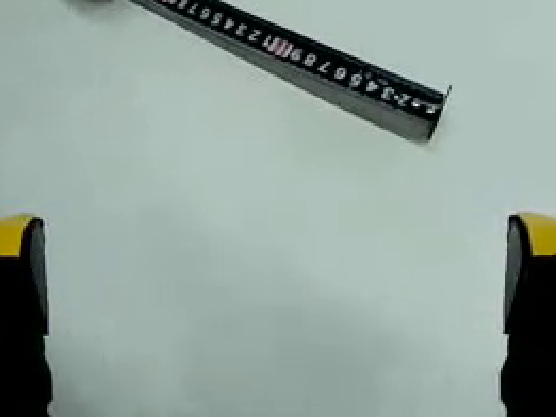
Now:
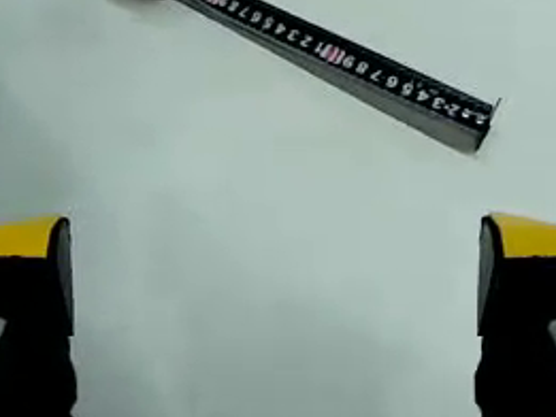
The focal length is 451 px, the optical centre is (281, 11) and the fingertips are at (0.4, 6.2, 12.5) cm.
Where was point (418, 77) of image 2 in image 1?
[366, 67]
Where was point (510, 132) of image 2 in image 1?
[462, 121]
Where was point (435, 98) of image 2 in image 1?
[385, 89]
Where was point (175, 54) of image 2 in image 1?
[130, 55]
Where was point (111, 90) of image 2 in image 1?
[68, 94]
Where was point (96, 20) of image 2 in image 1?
[52, 24]
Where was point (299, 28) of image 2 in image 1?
[246, 23]
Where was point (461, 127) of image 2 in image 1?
[411, 117]
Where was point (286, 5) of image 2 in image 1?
[233, 0]
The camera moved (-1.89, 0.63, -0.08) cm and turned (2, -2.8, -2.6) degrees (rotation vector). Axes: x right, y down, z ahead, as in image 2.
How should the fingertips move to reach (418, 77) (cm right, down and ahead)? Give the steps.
Same point in image 1: (366, 67)
Lens distortion: too large to triangulate
Depth by eye ≈ 24.9 cm
Right of the camera ≈ 7.9 cm
Down from the camera ≈ 3.8 cm
Offset = (right, down, depth) - fingertips = (7.9, 3.8, 24.9) - (0.4, 6.2, 12.5) = (7.5, -2.4, 12.4) cm
Would closing now pinch that exact spot? no
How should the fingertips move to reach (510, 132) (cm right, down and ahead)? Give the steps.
Same point in image 1: (462, 121)
Lens distortion: too large to triangulate
Depth by eye ≈ 23.2 cm
Right of the camera ≈ 13.3 cm
Down from the camera ≈ 7.1 cm
Offset = (right, down, depth) - fingertips = (13.3, 7.1, 23.2) - (0.4, 6.2, 12.5) = (12.9, 0.9, 10.7) cm
Would closing now pinch that exact spot? no
